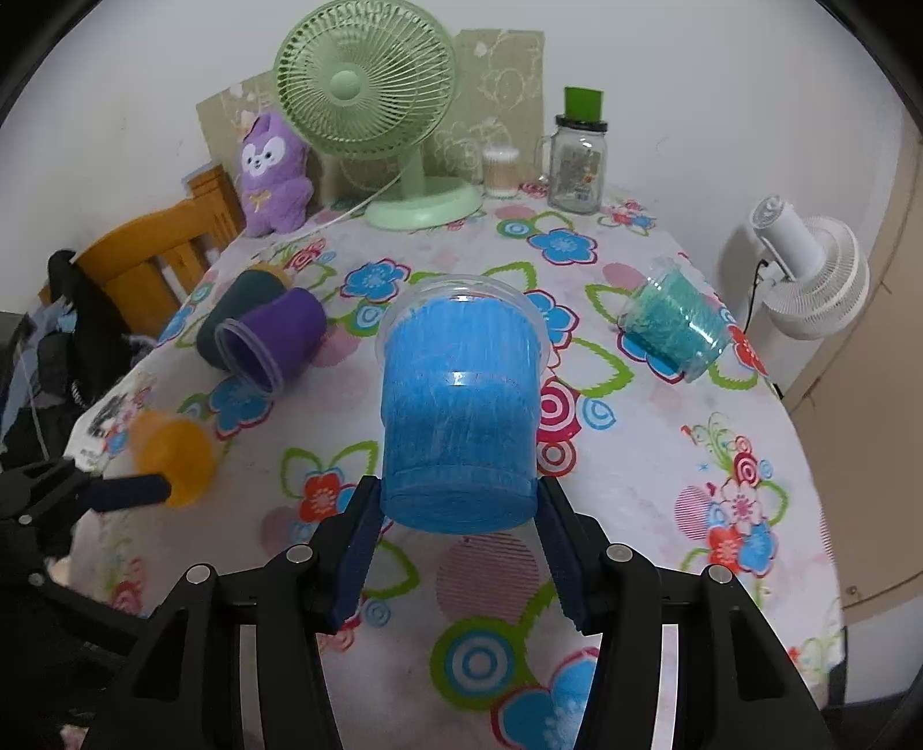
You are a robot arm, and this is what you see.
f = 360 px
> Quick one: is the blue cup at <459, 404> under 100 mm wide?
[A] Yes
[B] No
A
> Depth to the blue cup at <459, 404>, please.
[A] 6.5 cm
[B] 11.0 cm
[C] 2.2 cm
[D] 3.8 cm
B
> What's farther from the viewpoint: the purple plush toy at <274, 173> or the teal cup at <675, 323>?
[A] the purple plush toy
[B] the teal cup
A
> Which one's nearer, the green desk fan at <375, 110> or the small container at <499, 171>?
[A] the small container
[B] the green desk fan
B
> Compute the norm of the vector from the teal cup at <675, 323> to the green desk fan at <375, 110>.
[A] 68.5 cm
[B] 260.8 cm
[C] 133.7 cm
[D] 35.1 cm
D
